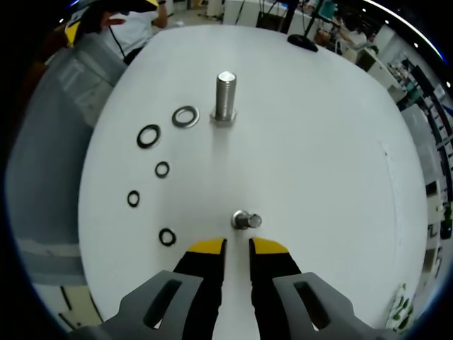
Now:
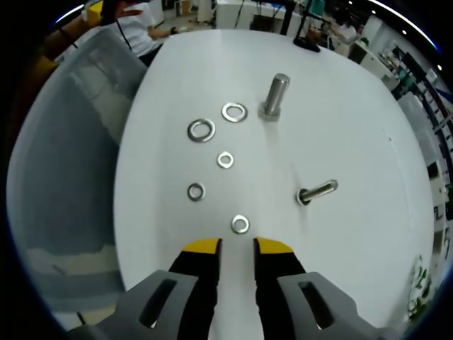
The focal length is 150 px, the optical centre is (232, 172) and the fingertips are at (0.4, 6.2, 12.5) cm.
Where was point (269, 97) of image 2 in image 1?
[216, 101]
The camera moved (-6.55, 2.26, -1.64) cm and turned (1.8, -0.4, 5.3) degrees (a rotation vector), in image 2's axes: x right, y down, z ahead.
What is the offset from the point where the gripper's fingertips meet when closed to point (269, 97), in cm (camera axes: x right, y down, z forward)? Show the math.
In image 1: (216, 101)
Lens distortion: too large to triangulate
Depth by eye: about 16.4 cm
Right of the camera: about 4.5 cm
Down from the camera: about -9.3 cm
Offset = (right, down, depth) - fingertips = (4.5, -9.3, 16.4) - (0.4, 6.2, 12.5) = (4.1, -15.5, 3.9) cm
If I closed now, would that point be between the fingertips? no
